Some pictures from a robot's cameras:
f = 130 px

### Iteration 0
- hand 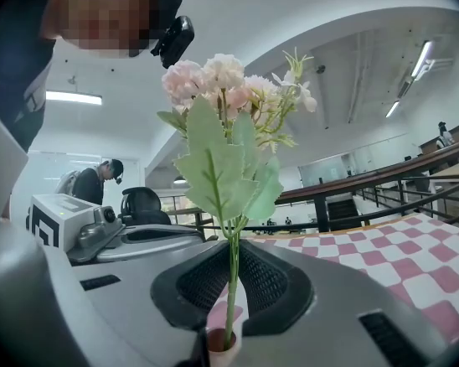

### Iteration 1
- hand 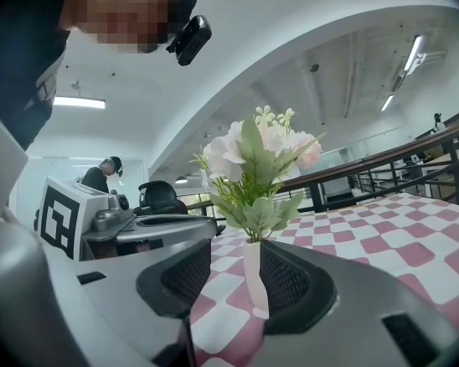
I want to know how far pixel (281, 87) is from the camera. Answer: 2.88m.
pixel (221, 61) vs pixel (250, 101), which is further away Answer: Pixel (250, 101).
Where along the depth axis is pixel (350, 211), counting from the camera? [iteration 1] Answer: 0.47m.
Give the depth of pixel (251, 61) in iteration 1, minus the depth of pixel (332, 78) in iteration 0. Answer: -1.11m.
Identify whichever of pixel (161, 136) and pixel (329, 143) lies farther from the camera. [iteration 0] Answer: Pixel (329, 143).
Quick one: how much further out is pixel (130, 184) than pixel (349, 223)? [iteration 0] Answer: 2.49m.
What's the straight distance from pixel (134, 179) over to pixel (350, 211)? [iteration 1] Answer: 4.29m.
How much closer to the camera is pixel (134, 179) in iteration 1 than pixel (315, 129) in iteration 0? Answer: 1.68m.
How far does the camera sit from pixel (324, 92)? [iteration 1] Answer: 2.91m.
